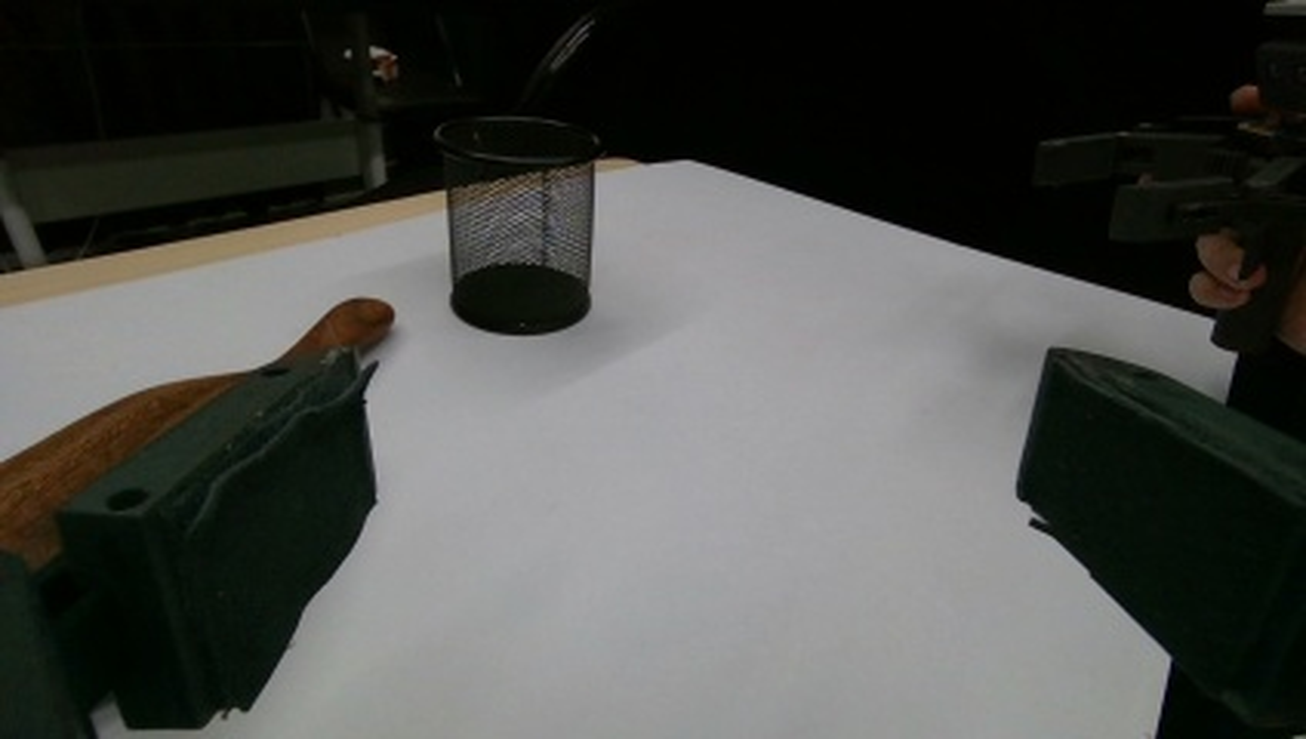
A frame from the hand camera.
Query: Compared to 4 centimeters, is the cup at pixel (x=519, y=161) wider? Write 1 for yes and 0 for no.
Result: 1
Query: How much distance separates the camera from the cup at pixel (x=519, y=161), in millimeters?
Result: 320 millimeters.
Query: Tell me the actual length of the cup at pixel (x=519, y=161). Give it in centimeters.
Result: 12.8 centimeters.
